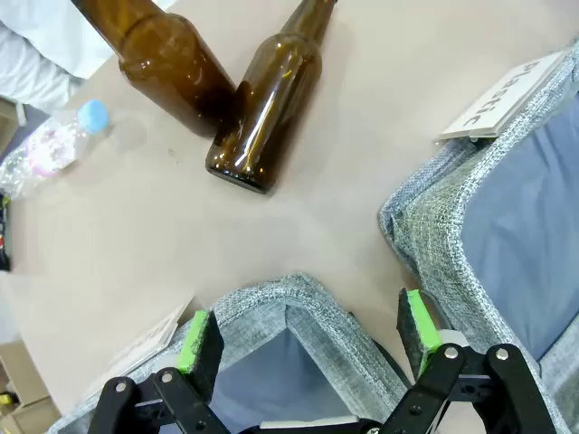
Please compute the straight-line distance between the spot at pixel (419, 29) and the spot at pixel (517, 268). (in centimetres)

22.9 cm.

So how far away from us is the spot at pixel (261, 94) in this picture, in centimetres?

22.0 cm.

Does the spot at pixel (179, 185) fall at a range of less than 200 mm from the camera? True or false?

False.

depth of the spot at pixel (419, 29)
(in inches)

10.0 in.

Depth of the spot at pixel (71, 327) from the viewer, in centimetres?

28.5 cm.

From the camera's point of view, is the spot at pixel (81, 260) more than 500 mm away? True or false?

False.

